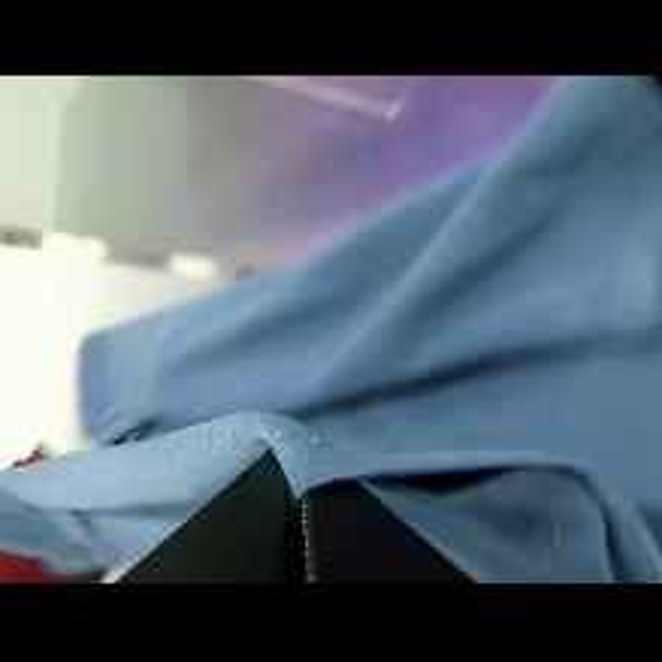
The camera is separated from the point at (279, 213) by 0.429 m.
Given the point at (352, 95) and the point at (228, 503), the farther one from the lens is the point at (352, 95).
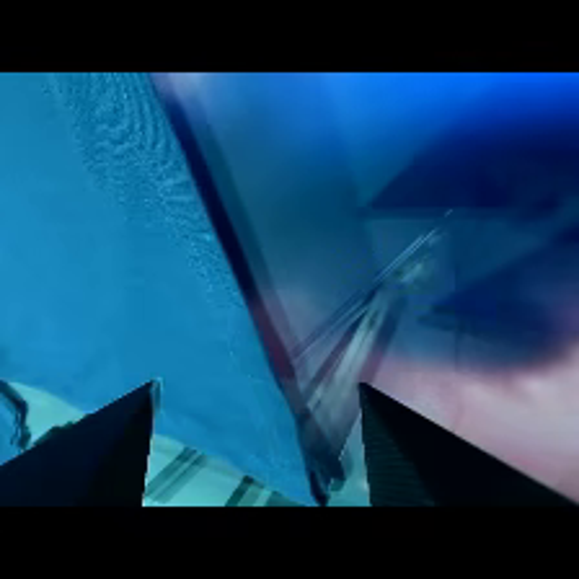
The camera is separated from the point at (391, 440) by 0.162 m.
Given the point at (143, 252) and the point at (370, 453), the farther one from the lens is the point at (143, 252).
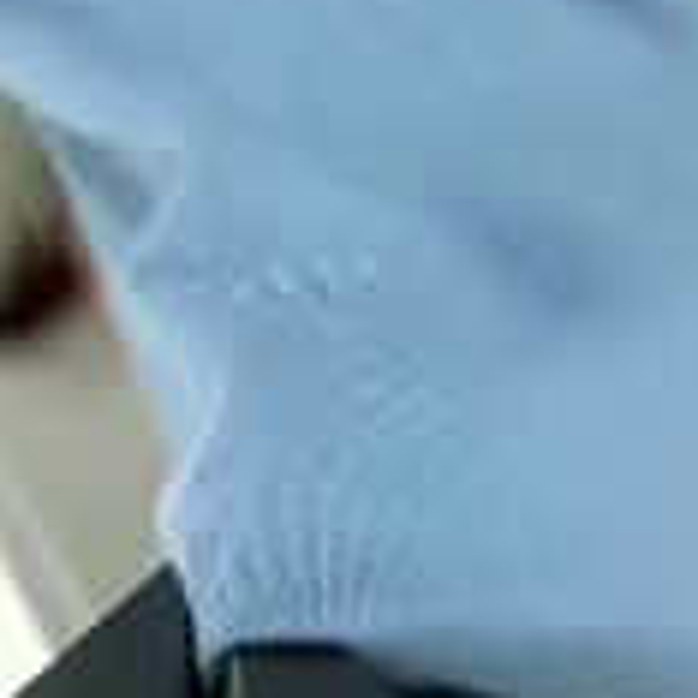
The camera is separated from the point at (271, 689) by 0.149 m.
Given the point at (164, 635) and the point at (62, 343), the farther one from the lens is the point at (62, 343).
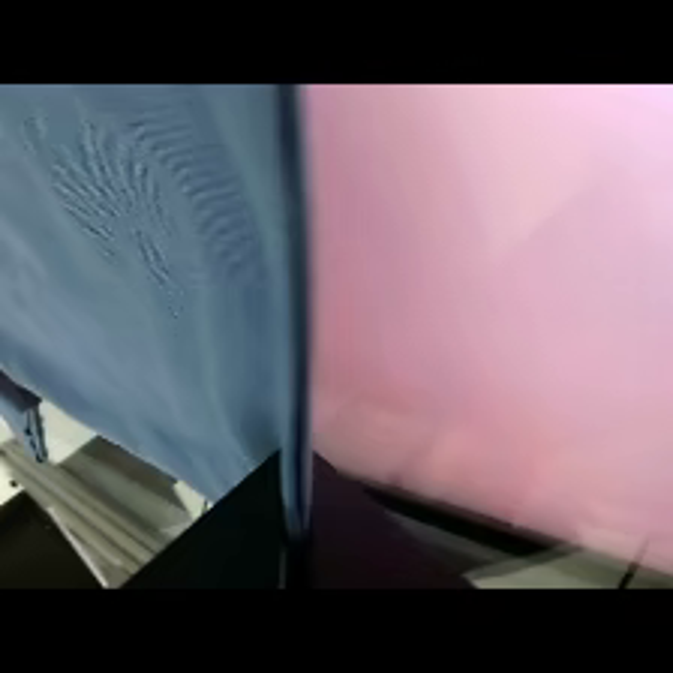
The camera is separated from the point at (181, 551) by 0.133 m.
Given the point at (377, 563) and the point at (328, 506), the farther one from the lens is the point at (328, 506).
